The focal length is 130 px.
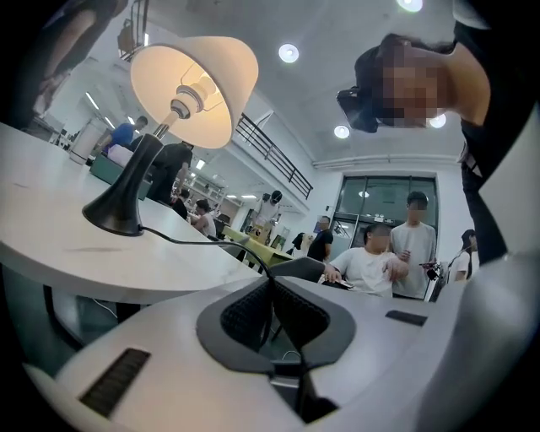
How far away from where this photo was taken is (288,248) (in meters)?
5.206

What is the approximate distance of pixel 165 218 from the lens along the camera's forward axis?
36.0 cm

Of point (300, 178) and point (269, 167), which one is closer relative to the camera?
point (269, 167)

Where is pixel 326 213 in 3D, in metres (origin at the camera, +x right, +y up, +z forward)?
(2.141, 0.112, 4.682)

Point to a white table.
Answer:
[51,228]

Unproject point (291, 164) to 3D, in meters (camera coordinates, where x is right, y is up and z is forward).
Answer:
(0.778, 1.911, 4.479)

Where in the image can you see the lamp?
(199, 80)

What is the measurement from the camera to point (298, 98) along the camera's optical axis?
3.600 m

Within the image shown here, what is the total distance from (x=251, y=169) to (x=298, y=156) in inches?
97.36

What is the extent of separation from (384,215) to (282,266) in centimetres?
456.8

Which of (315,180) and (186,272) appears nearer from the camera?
(186,272)

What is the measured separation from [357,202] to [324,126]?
10.884ft

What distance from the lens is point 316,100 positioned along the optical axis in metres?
3.458

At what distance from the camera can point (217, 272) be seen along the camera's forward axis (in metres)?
0.172

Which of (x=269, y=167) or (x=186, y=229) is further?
(x=269, y=167)

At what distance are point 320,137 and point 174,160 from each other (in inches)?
226.36

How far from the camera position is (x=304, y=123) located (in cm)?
448.2

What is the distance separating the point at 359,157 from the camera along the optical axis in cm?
396.7

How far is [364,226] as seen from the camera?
374.4 cm
